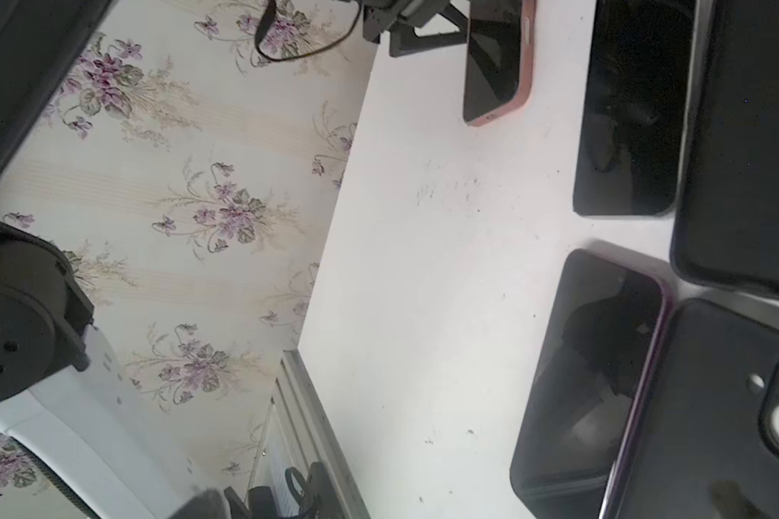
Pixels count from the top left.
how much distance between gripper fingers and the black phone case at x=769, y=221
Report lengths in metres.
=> ~0.187 metres
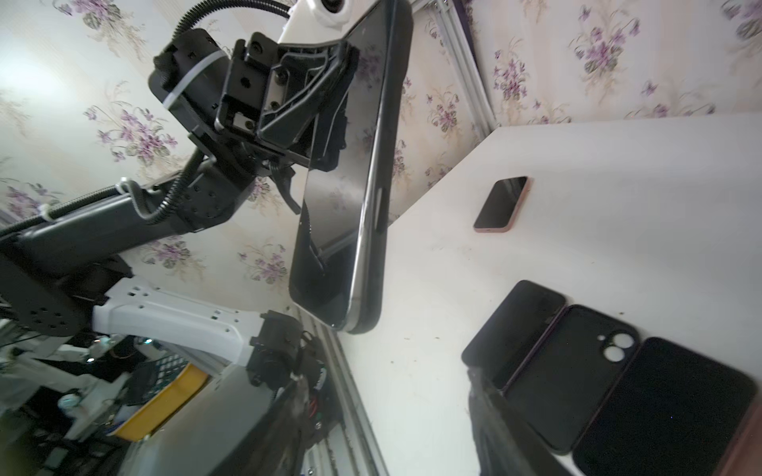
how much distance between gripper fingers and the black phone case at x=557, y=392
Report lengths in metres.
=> ~0.284 metres
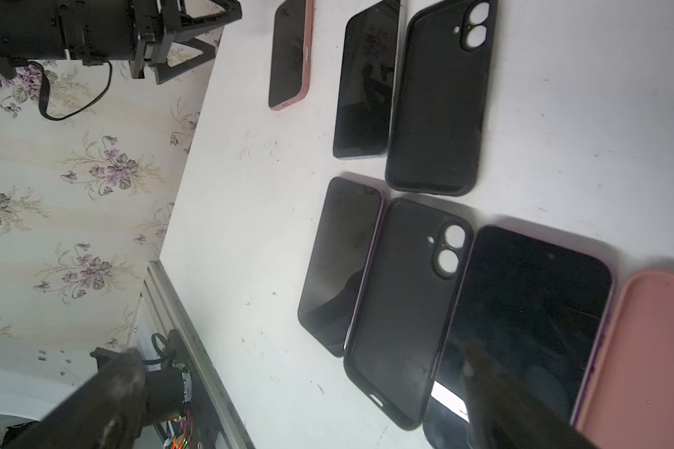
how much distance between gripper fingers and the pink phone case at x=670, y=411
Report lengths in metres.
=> ~0.190 metres
